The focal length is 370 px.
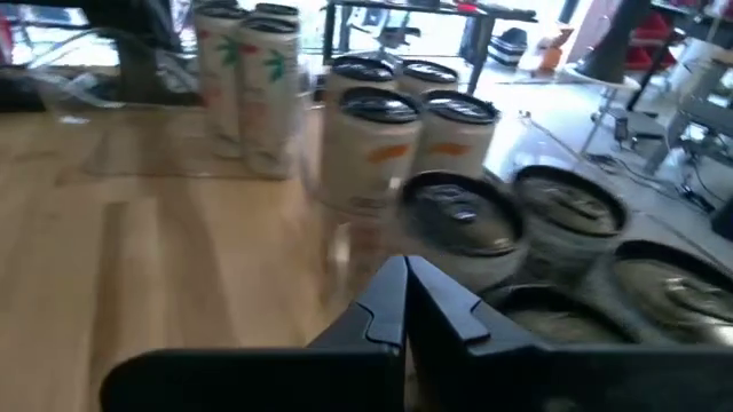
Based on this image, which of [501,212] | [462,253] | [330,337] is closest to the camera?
[330,337]

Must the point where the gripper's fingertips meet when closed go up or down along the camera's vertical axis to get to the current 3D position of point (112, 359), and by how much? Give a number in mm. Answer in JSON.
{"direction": "down", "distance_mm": 82}

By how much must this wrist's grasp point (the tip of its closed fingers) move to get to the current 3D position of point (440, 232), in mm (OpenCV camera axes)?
(14, -8, 29)

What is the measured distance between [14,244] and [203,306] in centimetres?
17.1

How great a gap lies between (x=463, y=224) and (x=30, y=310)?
0.31 meters

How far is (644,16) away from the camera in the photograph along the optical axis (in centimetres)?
178.4

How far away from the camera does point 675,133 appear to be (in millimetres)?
2775

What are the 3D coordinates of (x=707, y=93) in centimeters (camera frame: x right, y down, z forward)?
(230.9, -78.0, 255.1)

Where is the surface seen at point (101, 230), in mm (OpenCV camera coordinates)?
(-243, 22, 327)

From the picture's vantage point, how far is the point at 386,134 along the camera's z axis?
0.21 m

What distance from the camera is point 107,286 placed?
11.16 inches

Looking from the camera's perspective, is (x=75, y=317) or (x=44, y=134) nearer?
(x=75, y=317)

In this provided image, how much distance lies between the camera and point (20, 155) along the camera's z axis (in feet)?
1.30

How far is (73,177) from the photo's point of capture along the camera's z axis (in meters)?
0.38

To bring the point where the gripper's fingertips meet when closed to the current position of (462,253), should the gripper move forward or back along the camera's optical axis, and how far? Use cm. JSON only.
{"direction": "forward", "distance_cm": 2.2}

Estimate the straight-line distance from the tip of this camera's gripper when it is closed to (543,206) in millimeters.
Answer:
91

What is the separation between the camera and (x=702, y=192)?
245.8 centimetres

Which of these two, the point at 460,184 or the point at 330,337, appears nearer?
the point at 330,337

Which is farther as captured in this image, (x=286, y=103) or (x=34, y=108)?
(x=34, y=108)

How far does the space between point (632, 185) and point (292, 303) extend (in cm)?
283.8

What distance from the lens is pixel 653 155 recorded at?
9.225ft

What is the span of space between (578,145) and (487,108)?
3.02 m

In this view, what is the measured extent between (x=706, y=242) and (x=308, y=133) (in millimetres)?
2497

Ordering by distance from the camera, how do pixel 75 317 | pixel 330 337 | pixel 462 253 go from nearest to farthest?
pixel 330 337 < pixel 462 253 < pixel 75 317

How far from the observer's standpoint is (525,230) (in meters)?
0.15

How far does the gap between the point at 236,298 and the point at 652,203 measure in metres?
2.75

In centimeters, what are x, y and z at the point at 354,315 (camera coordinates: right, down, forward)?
(-0.4, 2.0, 6.9)
